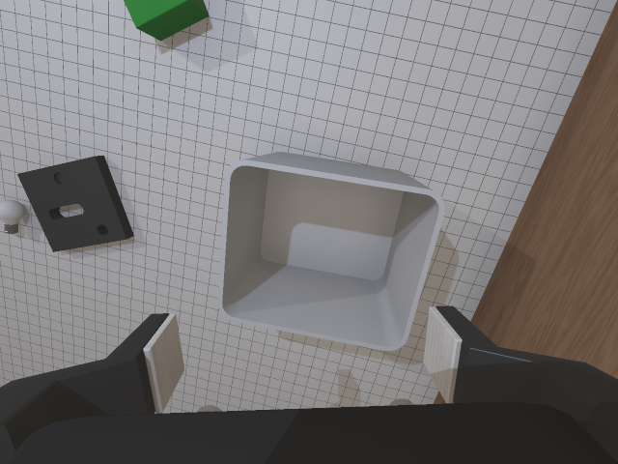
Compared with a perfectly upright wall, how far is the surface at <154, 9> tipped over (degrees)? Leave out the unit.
90
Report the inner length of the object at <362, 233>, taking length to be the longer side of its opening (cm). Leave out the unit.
13.4
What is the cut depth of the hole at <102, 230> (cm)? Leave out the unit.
1.0
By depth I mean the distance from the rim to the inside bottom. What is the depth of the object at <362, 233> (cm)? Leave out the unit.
10.9
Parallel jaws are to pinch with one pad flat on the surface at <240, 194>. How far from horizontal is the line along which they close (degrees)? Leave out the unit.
0
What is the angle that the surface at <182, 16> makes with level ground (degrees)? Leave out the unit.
90
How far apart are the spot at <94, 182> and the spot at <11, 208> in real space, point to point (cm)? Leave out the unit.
10.5
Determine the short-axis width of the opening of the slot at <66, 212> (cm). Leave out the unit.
1.3
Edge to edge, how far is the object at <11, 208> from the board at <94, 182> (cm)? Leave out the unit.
1.7
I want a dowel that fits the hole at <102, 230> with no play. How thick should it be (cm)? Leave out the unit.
1.3
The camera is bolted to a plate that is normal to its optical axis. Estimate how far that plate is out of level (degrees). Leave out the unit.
18
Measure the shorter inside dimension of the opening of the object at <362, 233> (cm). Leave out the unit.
11.4
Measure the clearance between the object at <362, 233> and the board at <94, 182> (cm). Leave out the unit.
14.4
